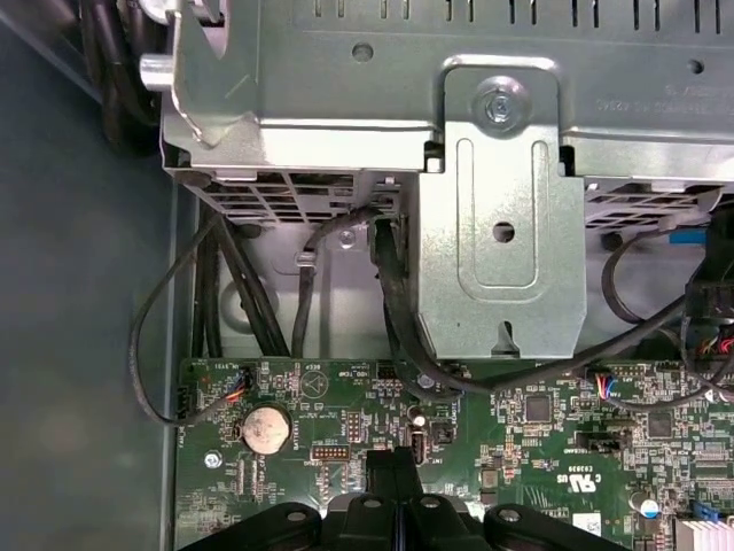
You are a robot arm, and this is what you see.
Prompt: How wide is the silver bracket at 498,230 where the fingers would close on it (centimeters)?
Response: Approximately 4.7 cm

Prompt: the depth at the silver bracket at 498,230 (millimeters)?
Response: Approximately 130 mm

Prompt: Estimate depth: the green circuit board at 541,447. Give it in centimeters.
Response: Approximately 20.7 cm

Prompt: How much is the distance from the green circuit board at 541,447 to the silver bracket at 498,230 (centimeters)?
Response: Approximately 12.6 cm

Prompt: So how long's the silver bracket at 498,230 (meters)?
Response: Approximately 0.077 m

